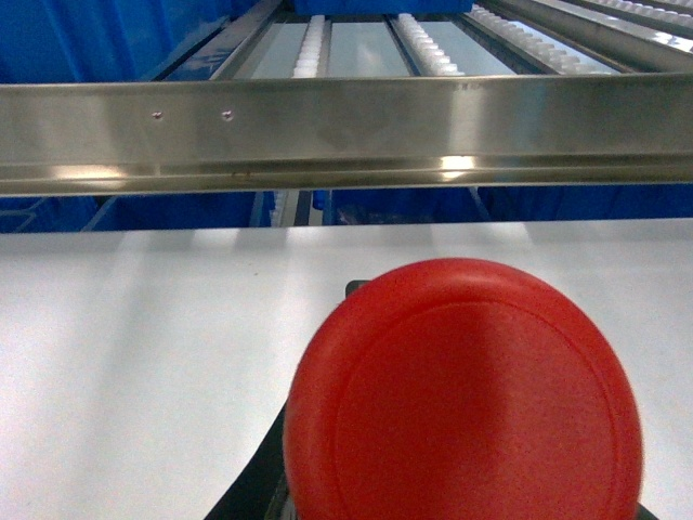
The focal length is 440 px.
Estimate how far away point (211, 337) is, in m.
0.392
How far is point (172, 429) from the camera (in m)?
0.334
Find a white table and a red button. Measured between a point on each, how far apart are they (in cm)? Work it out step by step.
White table: at (142, 359), depth ≈ 37.7 cm
Red button: at (466, 402), depth ≈ 6.1 cm
Gap in the image plane ≈ 20.6 cm
Depth gap = 37.7 − 6.1 = 31.6 cm
Straight-line distance = √(gap in the image plane² + depth gap²) = √(20.6² + 31.6²) = 37.7 cm
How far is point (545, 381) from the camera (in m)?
0.061
